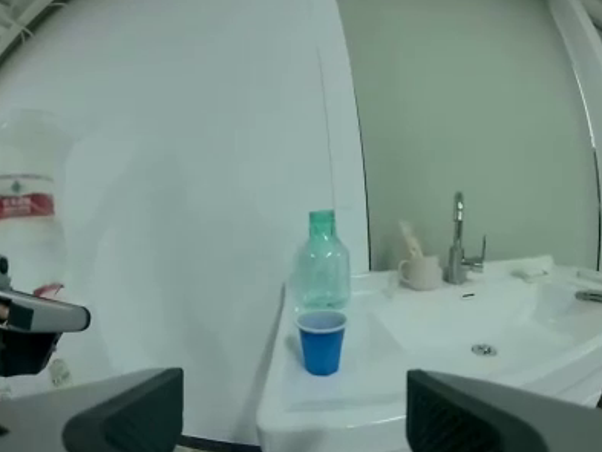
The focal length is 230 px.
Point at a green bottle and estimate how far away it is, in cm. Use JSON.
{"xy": [322, 278], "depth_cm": 55.3}
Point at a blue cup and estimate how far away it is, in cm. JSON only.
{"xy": [322, 330], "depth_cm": 28.9}
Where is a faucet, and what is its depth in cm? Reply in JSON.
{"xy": [458, 264], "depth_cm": 57.9}
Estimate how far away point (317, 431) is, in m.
0.18
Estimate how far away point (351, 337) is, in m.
0.41
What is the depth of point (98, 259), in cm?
79.9
